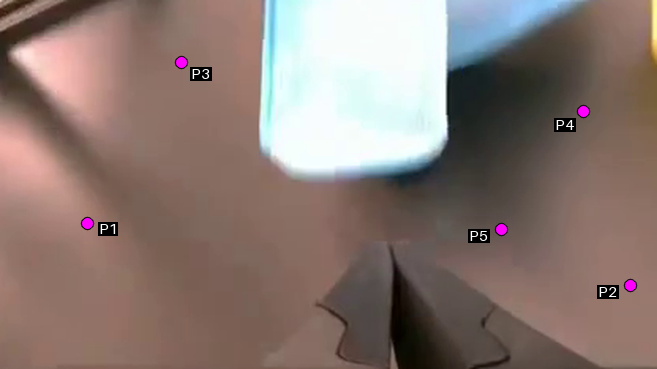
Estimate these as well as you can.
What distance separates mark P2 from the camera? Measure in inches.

9.1 inches.

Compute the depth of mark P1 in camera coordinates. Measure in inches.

14.1 inches.

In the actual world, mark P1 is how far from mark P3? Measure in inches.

6.0 inches.

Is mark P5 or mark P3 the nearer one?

Mark P5.

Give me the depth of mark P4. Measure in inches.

11.3 inches.

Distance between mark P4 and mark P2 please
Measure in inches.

4.1 inches.

